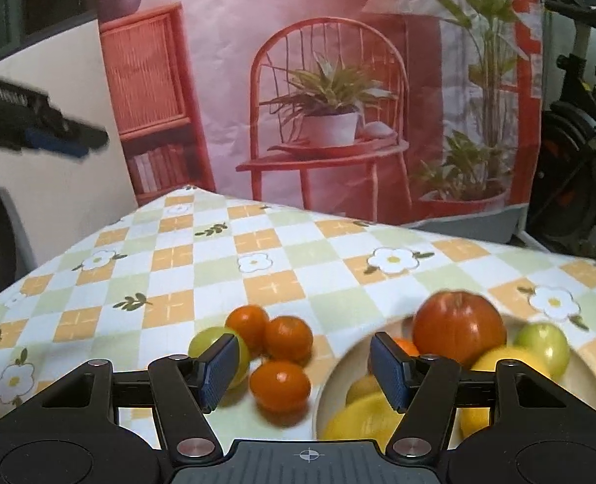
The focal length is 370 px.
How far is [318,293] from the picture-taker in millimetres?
356

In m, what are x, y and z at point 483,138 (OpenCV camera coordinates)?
(0.564, -0.321, 0.987)

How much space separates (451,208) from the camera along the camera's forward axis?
3.551 ft

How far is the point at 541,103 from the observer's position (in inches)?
37.44

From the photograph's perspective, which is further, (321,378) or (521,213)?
(521,213)

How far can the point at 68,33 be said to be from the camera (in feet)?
2.91

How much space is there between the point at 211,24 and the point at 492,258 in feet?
2.51

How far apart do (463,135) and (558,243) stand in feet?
1.89

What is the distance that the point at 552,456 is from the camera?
45mm

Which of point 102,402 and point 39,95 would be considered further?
point 39,95

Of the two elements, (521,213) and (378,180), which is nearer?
(378,180)

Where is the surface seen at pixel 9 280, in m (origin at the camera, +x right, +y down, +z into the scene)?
(-1.008, 0.123, 0.985)

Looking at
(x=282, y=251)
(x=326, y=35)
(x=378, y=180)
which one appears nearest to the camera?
(x=282, y=251)

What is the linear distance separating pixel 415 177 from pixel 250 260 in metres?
0.74

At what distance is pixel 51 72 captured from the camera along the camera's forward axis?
0.93m

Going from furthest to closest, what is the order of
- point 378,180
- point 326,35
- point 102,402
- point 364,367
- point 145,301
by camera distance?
point 378,180, point 326,35, point 145,301, point 364,367, point 102,402

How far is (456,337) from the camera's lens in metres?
0.21

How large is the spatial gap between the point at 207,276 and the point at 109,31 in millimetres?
705

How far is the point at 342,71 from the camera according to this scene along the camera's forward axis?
84.3 cm

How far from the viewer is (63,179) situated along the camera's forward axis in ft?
3.61

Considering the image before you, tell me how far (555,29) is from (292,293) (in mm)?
1282

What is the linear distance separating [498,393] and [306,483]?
5.0cm

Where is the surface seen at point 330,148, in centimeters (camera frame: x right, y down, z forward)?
(8.3, -24.2, 93.2)
